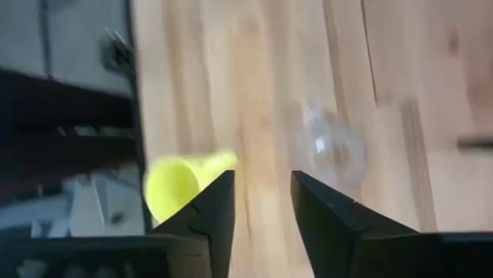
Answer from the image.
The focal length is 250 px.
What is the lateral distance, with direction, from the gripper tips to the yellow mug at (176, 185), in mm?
110 to the left
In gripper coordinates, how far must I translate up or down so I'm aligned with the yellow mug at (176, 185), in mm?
135 down
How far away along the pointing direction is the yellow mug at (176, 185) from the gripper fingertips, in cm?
22.0
